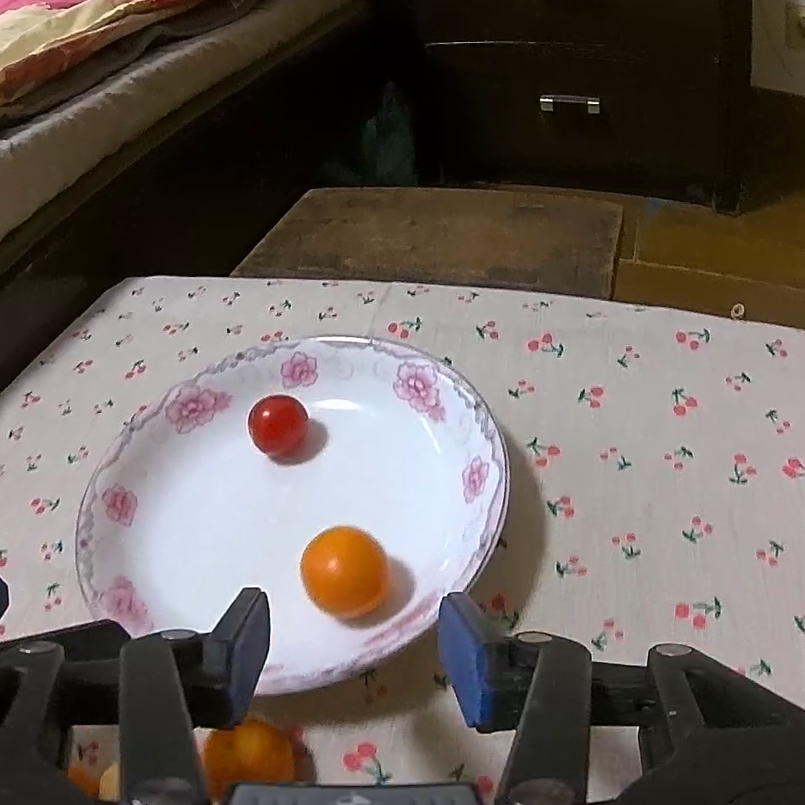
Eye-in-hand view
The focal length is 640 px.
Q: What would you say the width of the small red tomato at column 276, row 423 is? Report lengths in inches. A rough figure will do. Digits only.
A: 1
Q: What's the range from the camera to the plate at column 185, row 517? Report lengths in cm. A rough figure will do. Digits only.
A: 29
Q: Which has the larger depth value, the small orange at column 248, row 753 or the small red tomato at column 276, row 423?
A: small red tomato
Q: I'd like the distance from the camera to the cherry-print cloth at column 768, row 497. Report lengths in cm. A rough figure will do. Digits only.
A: 24
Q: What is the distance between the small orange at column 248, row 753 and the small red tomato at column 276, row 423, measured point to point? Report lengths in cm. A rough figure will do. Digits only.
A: 15
